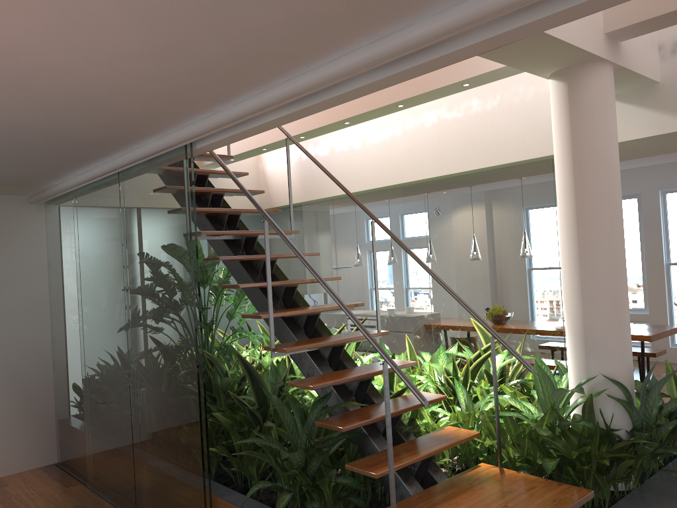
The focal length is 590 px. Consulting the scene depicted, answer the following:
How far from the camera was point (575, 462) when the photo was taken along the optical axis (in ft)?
9.28

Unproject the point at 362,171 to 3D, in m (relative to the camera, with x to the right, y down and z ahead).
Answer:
(0.22, -0.77, 5.46)

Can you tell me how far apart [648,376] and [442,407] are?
4.70 feet

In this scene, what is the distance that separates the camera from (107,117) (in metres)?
2.74

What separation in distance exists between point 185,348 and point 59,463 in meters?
2.77

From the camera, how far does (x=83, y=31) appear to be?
5.82 ft

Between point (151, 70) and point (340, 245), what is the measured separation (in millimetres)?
3905

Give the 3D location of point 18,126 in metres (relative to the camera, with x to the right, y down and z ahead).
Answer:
(-1.53, -0.61, 2.80)

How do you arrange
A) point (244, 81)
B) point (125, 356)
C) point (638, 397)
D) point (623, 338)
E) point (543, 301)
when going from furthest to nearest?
1. point (543, 301)
2. point (125, 356)
3. point (638, 397)
4. point (623, 338)
5. point (244, 81)

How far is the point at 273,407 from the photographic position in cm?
374

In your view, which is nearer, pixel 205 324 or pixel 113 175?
pixel 113 175

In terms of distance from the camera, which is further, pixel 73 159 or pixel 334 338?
pixel 73 159

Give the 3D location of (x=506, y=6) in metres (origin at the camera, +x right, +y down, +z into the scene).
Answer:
(0.46, -0.68, 1.61)

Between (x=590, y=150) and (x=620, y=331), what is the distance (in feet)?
3.13

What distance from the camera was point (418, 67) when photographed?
2.06 metres

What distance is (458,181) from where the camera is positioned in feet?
15.9

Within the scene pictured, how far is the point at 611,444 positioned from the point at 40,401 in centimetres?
451

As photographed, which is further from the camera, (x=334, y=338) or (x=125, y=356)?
(x=125, y=356)

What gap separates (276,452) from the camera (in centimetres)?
310

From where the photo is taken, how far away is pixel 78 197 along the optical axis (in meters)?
4.43

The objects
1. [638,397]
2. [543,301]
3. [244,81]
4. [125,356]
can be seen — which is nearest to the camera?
[244,81]

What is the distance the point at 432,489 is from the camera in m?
2.71

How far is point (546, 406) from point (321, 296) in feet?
11.1
